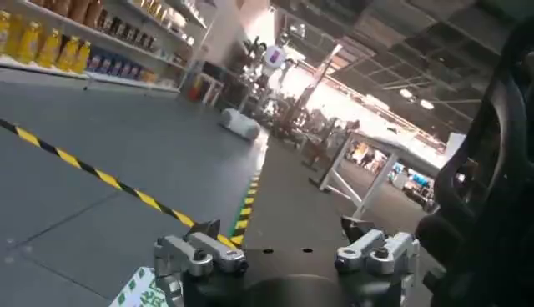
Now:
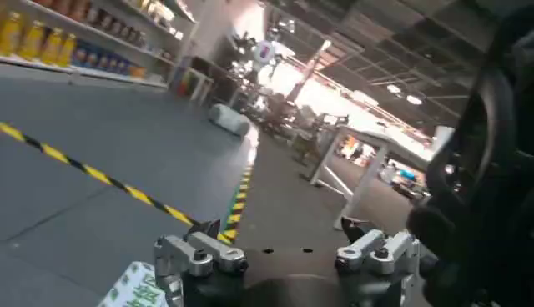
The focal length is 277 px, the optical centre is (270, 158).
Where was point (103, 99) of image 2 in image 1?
[116, 104]
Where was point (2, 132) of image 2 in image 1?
[19, 137]
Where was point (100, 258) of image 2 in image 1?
[108, 262]
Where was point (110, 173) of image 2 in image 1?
[120, 178]
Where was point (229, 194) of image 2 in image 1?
[238, 199]
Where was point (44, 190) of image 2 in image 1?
[57, 194]
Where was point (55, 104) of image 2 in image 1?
[70, 109]
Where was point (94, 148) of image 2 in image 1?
[106, 152]
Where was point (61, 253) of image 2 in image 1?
[70, 257]
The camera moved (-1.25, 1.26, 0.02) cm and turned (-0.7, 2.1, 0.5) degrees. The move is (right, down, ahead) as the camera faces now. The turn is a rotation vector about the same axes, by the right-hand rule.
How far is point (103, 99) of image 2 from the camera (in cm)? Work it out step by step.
Same point in image 1: (116, 104)
Lens distortion: small
With the camera's turn undone = (116, 104) rotated by (0.7, -2.1, -0.5) degrees = (102, 101)
Parallax in y = 101 - 99 = 2 px, too small to triangulate
Estimated depth ≈ 229.1 cm
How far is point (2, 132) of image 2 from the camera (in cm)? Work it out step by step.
Same point in image 1: (19, 137)
Lens distortion: small
With the camera's turn undone = (19, 137) rotated by (0.7, -2.1, -0.5) degrees = (-1, 135)
Parallax in x = -1 - 2 = -3 px, too small to triangulate
Estimated depth ≈ 108.1 cm
